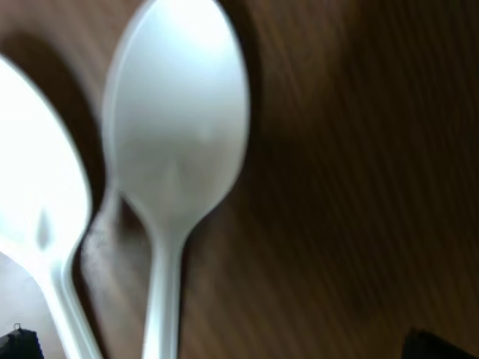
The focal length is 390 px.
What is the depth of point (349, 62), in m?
0.109
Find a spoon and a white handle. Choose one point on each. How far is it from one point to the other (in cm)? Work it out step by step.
Spoon: pixel (8, 172), depth ≈ 10.9 cm
White handle: pixel (162, 314), depth ≈ 13.2 cm
Offset across the image ≈ 6.1 cm
Depth offset = 13.2 − 10.9 = 2.3 cm
Distance = √(offset across the image² + depth offset²) = √(6.1² + 2.3²) = 6.5 cm
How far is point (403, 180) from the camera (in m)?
0.121
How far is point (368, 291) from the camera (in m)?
0.134
